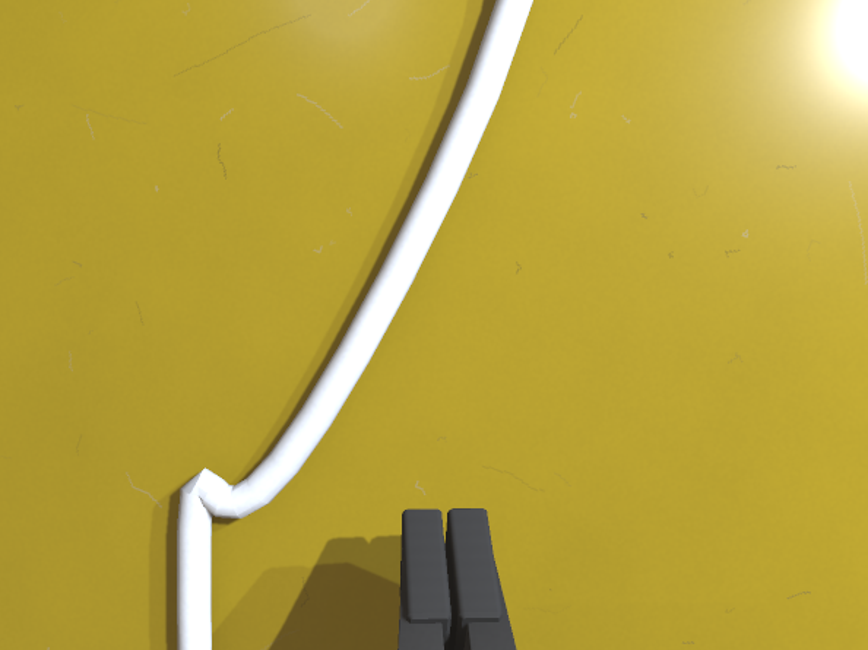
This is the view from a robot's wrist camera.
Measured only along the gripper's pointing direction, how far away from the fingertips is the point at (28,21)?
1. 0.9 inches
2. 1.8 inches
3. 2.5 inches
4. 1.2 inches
3

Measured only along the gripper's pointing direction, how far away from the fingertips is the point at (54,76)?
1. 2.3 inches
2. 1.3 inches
1

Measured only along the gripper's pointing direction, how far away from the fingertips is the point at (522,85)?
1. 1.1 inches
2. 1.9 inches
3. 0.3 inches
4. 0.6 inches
2

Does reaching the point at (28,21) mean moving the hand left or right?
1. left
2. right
1

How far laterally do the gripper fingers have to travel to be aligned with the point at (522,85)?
Right 0.6 inches.

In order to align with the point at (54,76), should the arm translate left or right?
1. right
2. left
2

